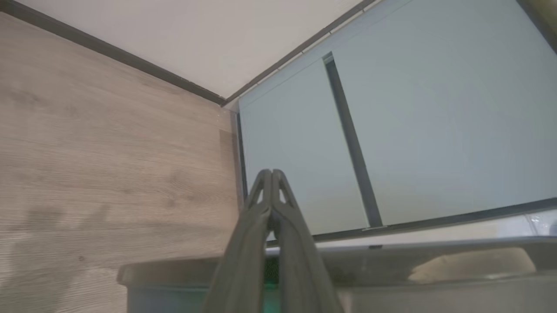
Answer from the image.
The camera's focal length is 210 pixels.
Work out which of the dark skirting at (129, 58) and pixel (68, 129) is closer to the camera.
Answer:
The nearer one is pixel (68, 129).
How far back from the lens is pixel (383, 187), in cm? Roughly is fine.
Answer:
Approximately 46 cm.
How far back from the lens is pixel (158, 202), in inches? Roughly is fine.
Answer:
Roughly 24 in from the viewpoint.
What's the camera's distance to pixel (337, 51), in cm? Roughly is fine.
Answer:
62 cm or so.
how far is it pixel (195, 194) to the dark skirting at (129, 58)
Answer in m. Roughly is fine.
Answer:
Estimated: 0.49 m.
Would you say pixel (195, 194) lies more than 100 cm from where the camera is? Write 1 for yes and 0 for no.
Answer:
0
